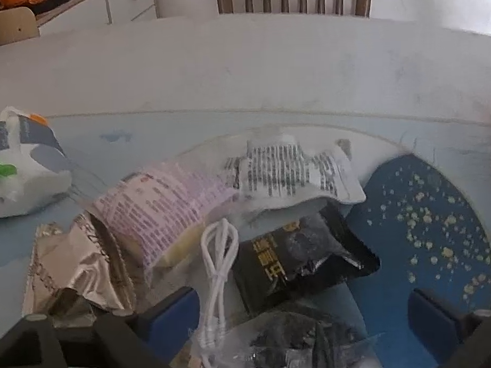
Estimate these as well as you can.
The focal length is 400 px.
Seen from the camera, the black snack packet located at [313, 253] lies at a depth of 7.4 inches.
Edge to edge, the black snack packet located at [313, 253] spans 1.5 inches.
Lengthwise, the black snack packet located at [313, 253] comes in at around 2.5 inches.
